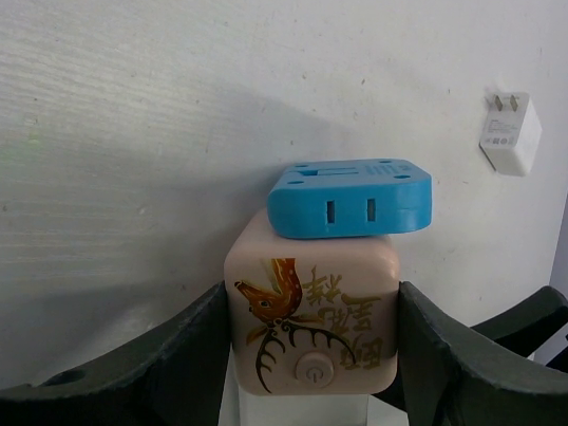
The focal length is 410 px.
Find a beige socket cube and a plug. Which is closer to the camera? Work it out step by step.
Beige socket cube: pixel (314, 301), depth: about 12.7 cm
Plug: pixel (513, 131), depth: about 33.9 cm
Comparison: 12.7 < 33.9
Closer to the camera: beige socket cube
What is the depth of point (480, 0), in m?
0.31
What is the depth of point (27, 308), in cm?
12.2
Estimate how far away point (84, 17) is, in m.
0.12
